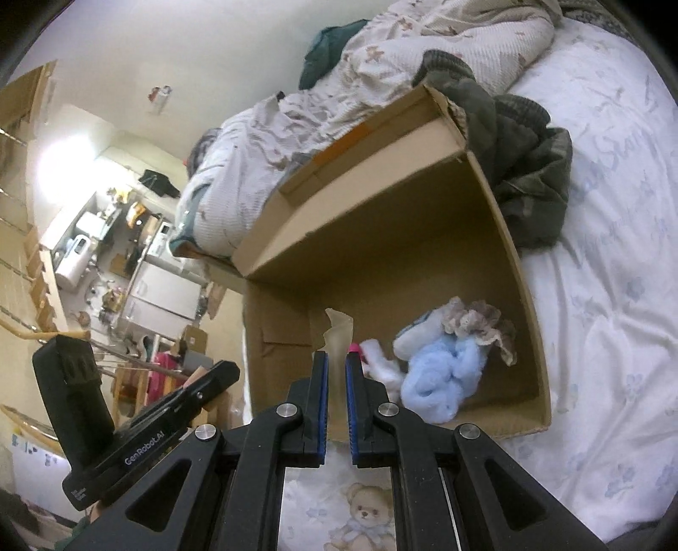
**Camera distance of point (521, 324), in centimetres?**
I'd estimate 18.7 centimetres.

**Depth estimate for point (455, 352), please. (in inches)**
Its depth is about 7.5 inches.

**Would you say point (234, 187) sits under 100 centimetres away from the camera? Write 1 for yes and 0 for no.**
1

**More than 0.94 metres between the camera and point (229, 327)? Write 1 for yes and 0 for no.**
1

